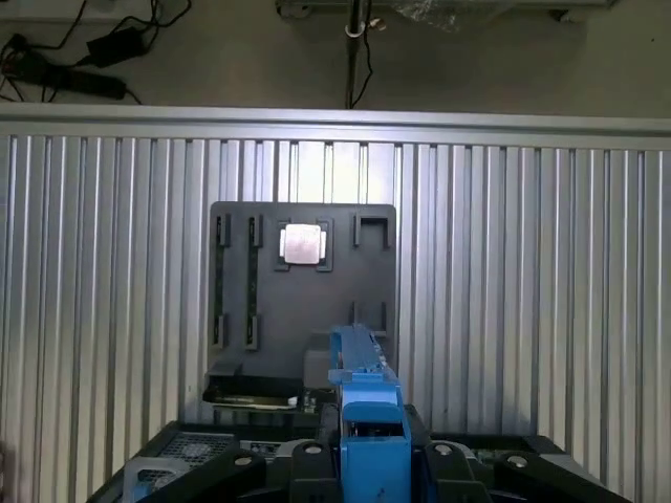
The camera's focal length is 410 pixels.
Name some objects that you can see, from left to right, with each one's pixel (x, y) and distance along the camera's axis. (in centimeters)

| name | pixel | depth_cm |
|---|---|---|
| black power strip | [29, 67] | 129.7 |
| black power adapter | [115, 47] | 129.0 |
| gray plastic tray | [267, 311] | 45.5 |

